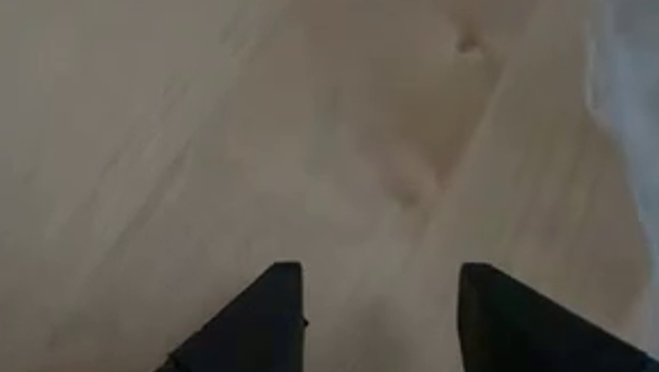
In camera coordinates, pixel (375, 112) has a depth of 0.137m.
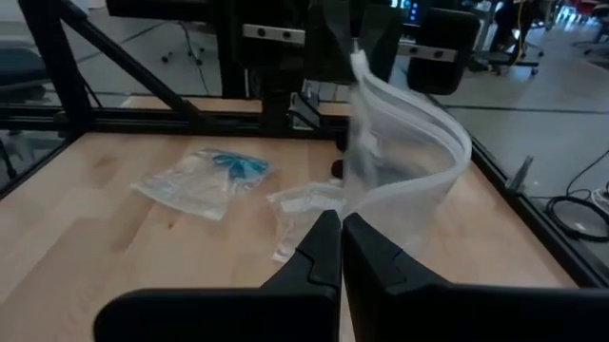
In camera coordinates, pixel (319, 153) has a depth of 0.555m.
